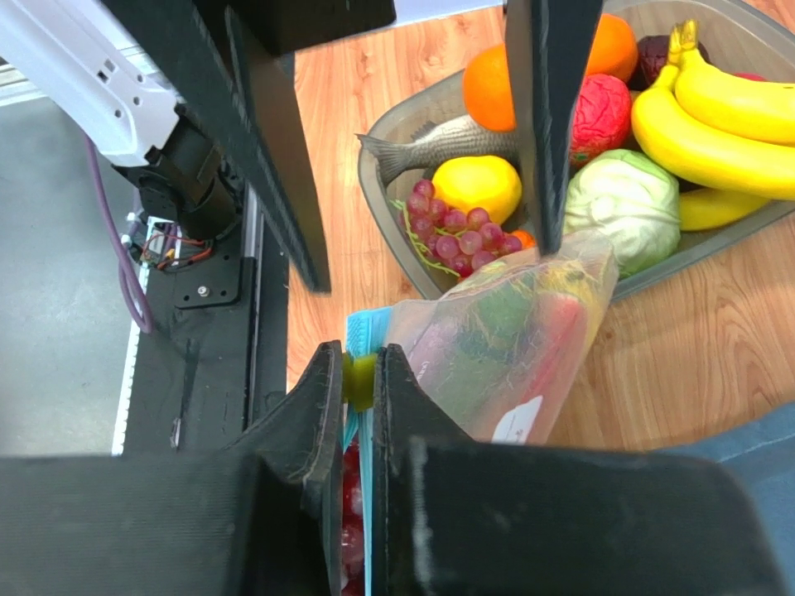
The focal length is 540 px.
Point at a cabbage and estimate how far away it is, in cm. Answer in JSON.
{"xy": [622, 201], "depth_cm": 38.3}
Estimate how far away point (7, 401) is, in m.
0.545
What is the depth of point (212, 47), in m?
0.116
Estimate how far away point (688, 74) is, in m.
0.391
